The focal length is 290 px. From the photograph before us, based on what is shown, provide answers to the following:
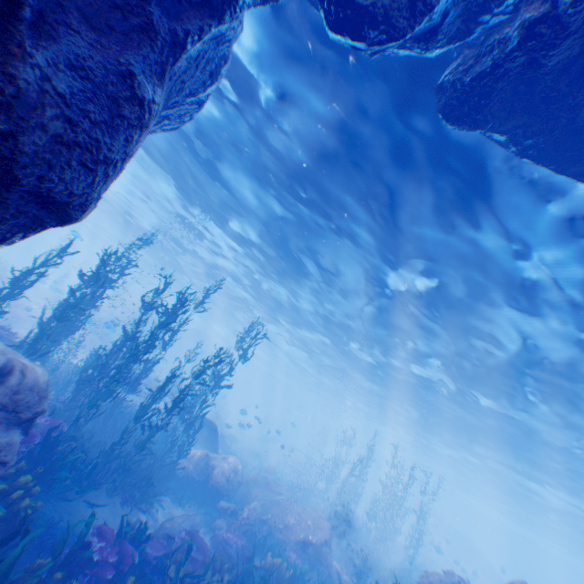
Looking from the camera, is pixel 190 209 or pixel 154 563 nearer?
pixel 154 563

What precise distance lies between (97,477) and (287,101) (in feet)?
42.6

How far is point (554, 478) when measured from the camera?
23.7 m

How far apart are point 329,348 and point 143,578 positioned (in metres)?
22.1

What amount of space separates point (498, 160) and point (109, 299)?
39378 millimetres

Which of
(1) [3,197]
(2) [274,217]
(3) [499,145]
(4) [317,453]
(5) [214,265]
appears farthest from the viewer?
(4) [317,453]

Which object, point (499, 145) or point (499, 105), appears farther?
point (499, 145)

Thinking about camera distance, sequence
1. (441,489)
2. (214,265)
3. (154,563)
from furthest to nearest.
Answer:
(441,489) > (214,265) > (154,563)

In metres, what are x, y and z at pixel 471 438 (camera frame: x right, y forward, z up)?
(16.49, 26.86, -13.47)

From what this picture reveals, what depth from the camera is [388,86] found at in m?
7.69

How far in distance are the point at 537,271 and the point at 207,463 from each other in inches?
634

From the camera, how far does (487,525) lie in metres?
73.9

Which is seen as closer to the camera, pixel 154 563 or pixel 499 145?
pixel 499 145

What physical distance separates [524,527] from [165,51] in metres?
74.3

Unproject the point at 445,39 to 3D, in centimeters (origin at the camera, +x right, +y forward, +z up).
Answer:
(267, 508, 439)

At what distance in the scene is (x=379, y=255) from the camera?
1330cm

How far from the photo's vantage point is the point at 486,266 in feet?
34.8

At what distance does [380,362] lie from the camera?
23906 millimetres

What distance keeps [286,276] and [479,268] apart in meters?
12.1

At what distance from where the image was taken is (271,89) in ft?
31.5

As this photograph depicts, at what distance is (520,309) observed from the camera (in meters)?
11.4

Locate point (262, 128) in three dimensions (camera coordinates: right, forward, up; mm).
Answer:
(-1126, 11086, 6219)

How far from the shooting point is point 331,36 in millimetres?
5023
